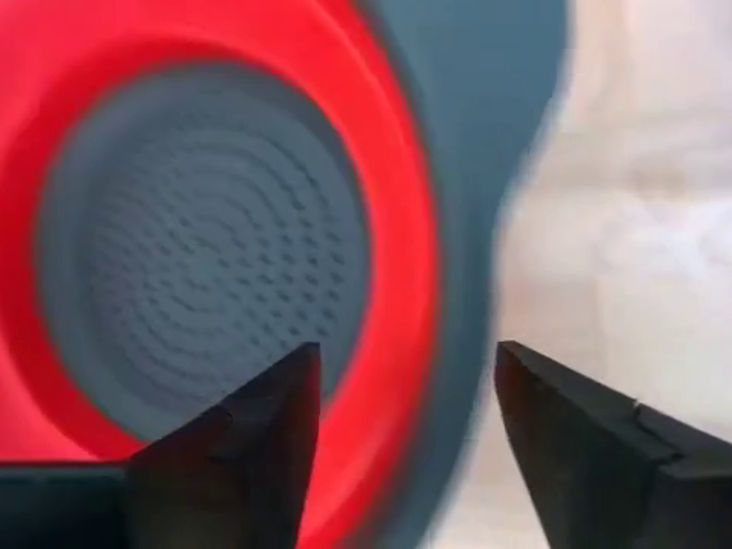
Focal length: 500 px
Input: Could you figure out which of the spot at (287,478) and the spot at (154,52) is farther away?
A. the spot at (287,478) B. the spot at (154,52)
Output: B
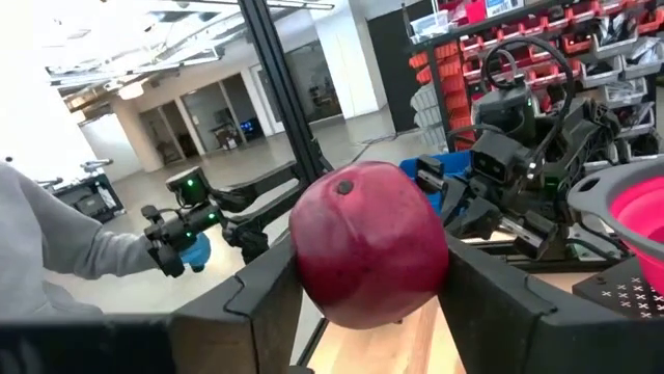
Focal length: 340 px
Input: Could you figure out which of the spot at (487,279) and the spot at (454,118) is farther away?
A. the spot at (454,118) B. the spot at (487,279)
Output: A
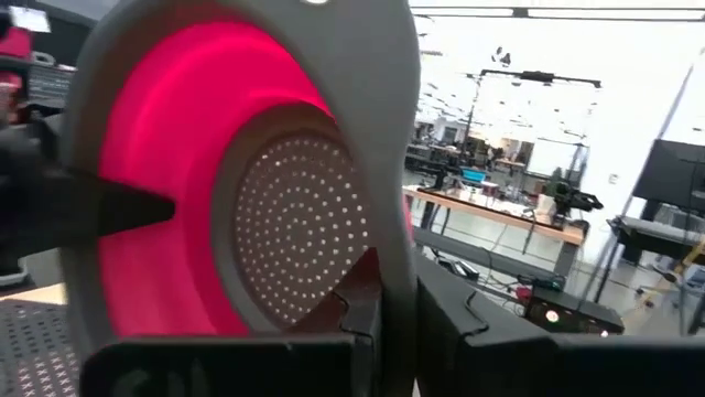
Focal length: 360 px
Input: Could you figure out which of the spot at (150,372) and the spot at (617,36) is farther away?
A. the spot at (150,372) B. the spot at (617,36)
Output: B
